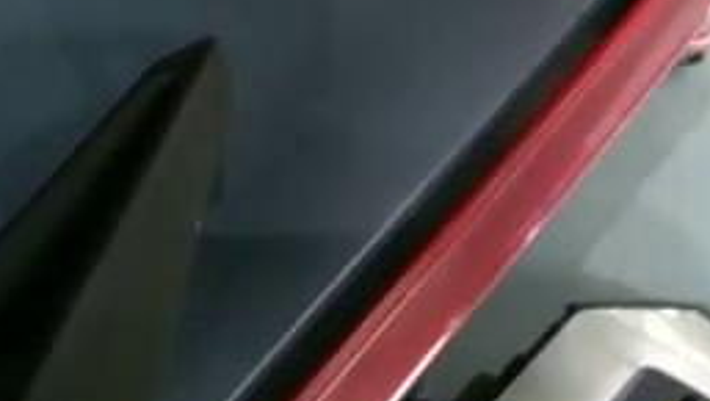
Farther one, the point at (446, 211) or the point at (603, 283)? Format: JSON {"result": "point at (603, 283)"}
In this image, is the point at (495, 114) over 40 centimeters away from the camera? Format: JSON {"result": false}
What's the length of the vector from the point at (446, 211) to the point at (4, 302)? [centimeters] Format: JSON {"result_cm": 16.0}
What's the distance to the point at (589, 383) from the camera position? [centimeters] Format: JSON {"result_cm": 94.1}
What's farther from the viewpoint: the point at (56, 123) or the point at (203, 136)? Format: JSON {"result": "point at (56, 123)"}
